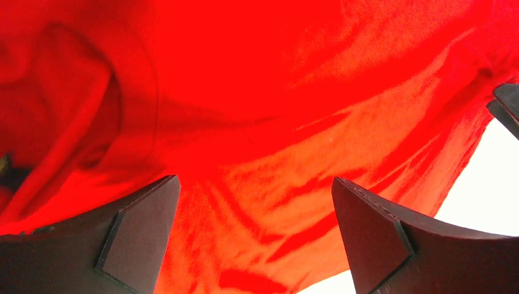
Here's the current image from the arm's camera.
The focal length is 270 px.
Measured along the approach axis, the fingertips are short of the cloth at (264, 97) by 53 millimeters.
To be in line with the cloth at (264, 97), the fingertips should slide 6 millimeters right.
